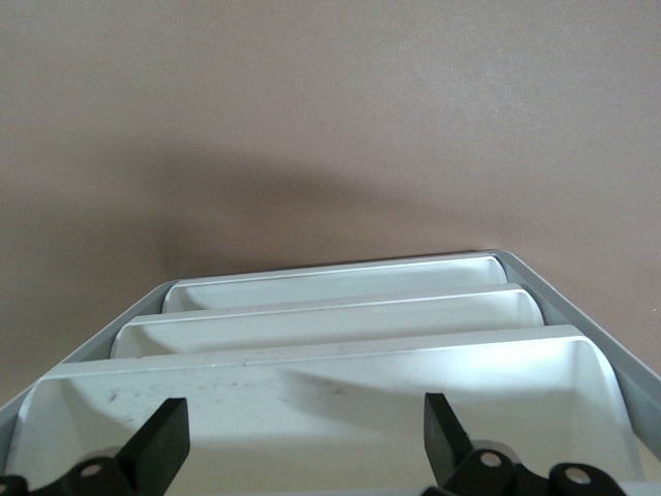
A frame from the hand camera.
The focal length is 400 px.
1. To center the gripper on the small metal bolt at [574, 474], go left or right?
A. right B. left
A
